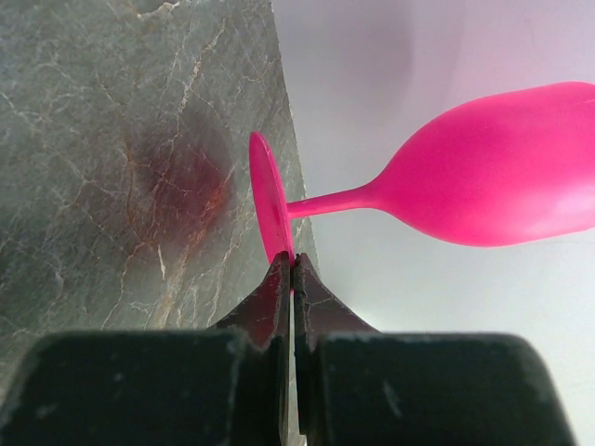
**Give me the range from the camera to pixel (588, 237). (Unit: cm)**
30.0 cm

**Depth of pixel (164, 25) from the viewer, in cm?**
13.7 cm

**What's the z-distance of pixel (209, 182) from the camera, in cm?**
17.6 cm

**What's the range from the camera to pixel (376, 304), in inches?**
18.2 in

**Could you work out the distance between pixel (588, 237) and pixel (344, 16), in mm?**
266 mm

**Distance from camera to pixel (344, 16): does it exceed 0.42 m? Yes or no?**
no

